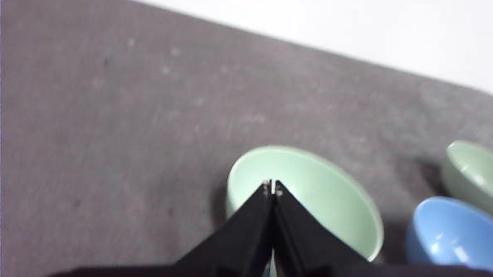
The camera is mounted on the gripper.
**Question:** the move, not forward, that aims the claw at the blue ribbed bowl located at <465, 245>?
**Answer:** right by 211 mm; down by 204 mm

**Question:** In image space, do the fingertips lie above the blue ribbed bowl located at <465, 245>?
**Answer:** yes

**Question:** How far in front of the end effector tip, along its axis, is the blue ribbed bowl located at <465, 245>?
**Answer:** 223 mm

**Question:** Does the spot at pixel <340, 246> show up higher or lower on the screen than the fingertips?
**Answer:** lower

